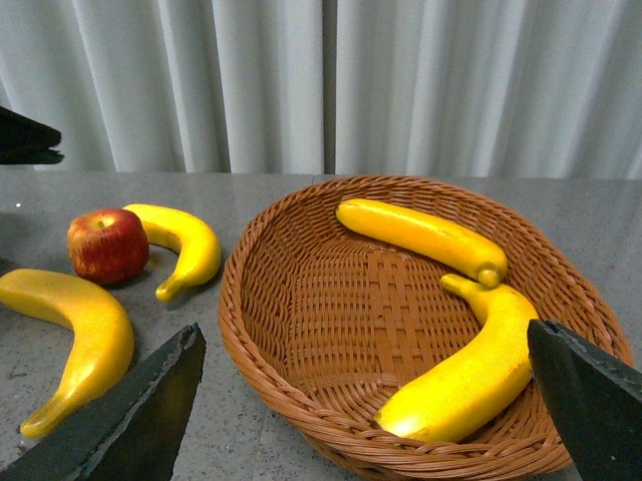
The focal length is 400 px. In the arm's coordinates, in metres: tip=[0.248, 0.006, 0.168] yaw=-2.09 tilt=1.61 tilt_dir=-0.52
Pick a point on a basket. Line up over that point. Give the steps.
Basket: at (335, 316)
Where the gripper would land: below the picture
Error right in the picture ≈ 0.000 m
Error up in the picture ≈ 0.183 m
Picture right, in the arm's axes = (cos(yaw), sin(yaw)) = (cos(-2.09), sin(-2.09)) = (-0.496, -0.868)
Picture up, in the arm's axes = (-sin(yaw), cos(yaw)) = (0.868, -0.496)
Move = error right * picture right + error up * picture up = 0.000 * (-0.496, -0.868) + 0.183 * (0.868, -0.496) = (0.159, -0.091) m
New position = tip + move = (0.248, 0.006) + (0.159, -0.091) = (0.407, -0.085) m
Distance to move = sqrt(0.159^2 + (-0.091)^2) = 0.183 m
Lined up before the move (within 0.02 m)? 0.183 >= 0.02, so no
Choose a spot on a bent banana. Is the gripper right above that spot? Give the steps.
Bent banana: at (466, 390)
Where the gripper would land: below the picture
Error right in the picture ≈ 0.070 m
Error up in the picture ≈ 0.079 m
Picture right, in the arm's axes = (cos(yaw), sin(yaw)) = (cos(-2.09), sin(-2.09)) = (-0.496, -0.868)
Picture up, in the arm's axes = (-sin(yaw), cos(yaw)) = (0.868, -0.496)
Move = error right * picture right + error up * picture up = 0.070 * (-0.496, -0.868) + 0.079 * (0.868, -0.496) = (0.034, -0.100) m
New position = tip + move = (0.248, 0.006) + (0.034, -0.100) = (0.282, -0.094) m
Distance to move = sqrt(0.034^2 + (-0.100)^2) = 0.106 m
Lined up (within 0.02 m)? 0.106 >= 0.02, so no
